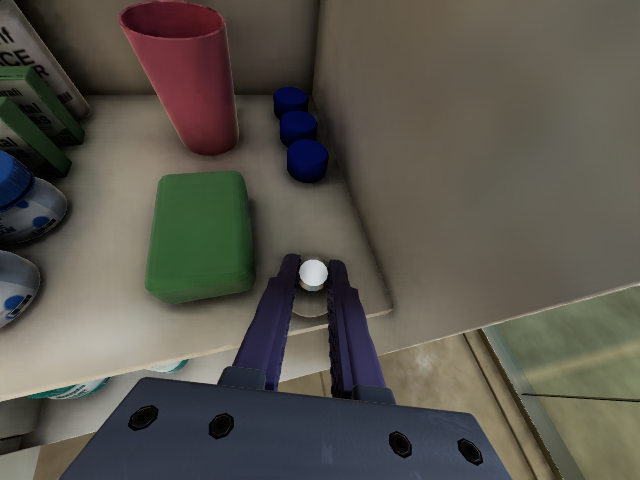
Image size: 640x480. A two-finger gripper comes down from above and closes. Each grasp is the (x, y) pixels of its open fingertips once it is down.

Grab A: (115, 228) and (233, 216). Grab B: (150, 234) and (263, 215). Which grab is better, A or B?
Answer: B

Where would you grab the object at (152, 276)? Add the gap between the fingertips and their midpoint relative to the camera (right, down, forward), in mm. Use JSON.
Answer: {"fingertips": [[147, 242], [267, 231]], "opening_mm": 89, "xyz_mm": [-87, -2, 186]}

